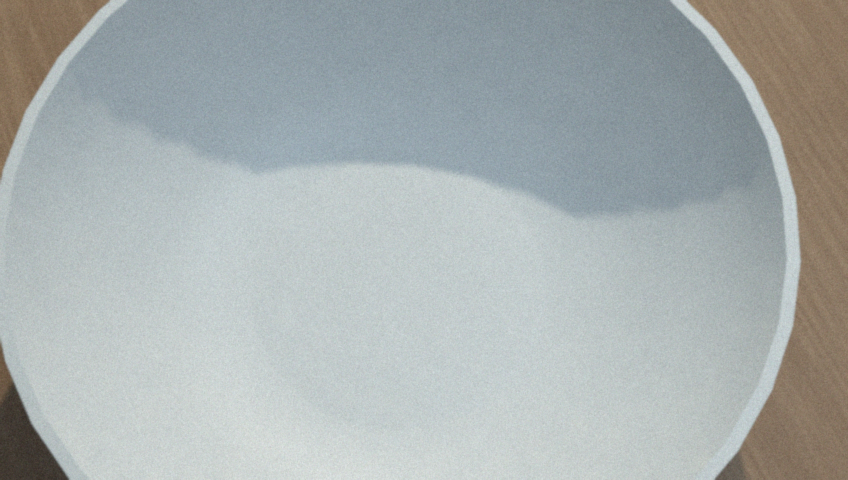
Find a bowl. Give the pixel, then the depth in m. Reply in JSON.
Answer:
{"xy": [396, 243], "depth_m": 0.370}

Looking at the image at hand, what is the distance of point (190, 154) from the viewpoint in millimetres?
370

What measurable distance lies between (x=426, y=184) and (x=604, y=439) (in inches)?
3.33

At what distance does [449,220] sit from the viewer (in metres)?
0.372

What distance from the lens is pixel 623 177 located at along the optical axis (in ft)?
1.204

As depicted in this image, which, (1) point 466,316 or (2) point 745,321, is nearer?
(2) point 745,321

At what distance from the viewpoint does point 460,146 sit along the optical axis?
38.1 cm

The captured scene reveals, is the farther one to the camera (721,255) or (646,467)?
(721,255)

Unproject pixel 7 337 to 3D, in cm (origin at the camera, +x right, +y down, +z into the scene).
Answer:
(-9.1, 2.1, 31.4)

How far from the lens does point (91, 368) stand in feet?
1.093

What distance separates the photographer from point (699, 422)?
32.0 centimetres

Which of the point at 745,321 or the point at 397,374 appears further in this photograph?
the point at 397,374

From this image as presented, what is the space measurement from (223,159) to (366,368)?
2.67 inches

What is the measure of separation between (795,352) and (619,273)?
0.048m

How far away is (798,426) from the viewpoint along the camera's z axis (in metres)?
0.353

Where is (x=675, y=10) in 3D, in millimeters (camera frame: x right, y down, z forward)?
(61, -56, 350)

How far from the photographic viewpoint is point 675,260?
353 millimetres

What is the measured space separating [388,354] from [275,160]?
0.062 m
